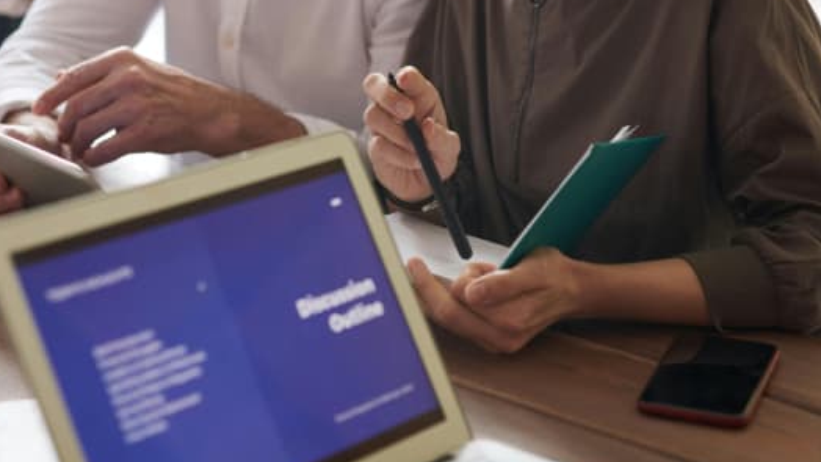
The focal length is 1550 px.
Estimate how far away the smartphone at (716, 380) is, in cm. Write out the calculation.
Edge pixels: (653, 369), (765, 390)
True size across the view ≈ 9.0 cm
Size in the image = √((765 - 653)² + (390 - 369)²) = 114 px
Depth = focal length · true size / size in the image = 1550 · 9.0 / 114 = 122.4 cm
